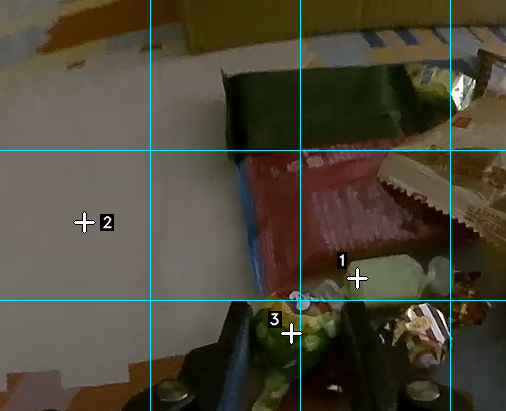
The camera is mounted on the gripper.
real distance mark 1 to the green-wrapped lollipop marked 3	3.3 centimeters
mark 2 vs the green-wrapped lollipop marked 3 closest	the green-wrapped lollipop marked 3
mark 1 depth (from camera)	12.7 centimeters
